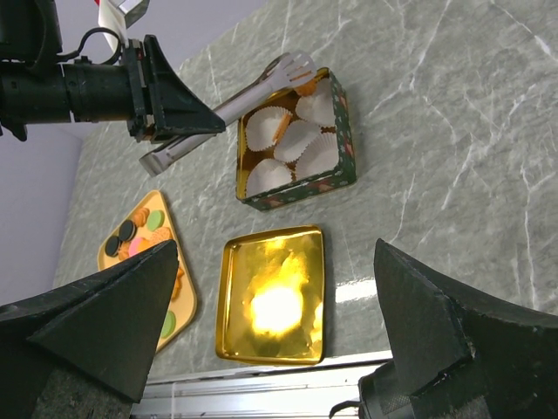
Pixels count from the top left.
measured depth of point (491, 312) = 7.3 cm.
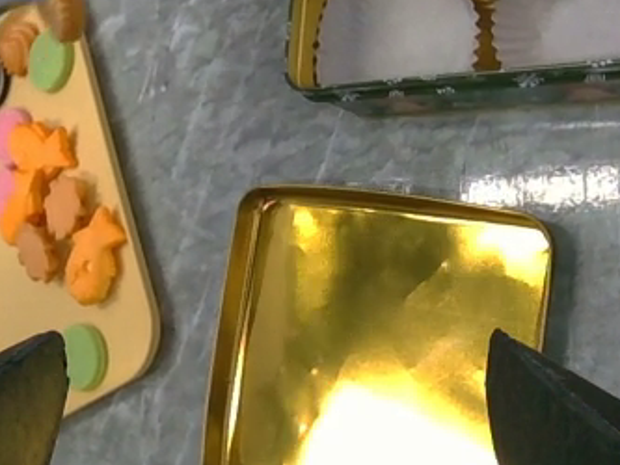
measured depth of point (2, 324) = 54.8 cm.
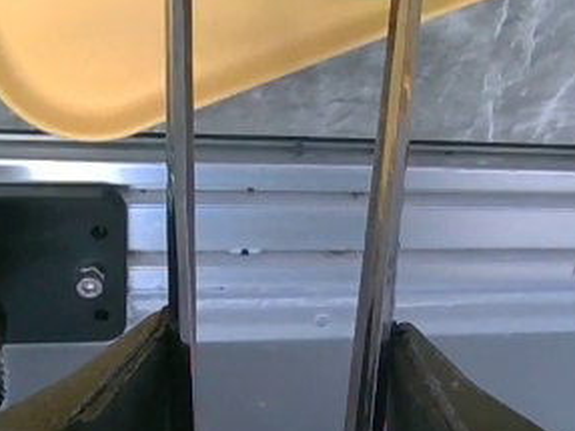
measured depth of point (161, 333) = 13.1 cm.
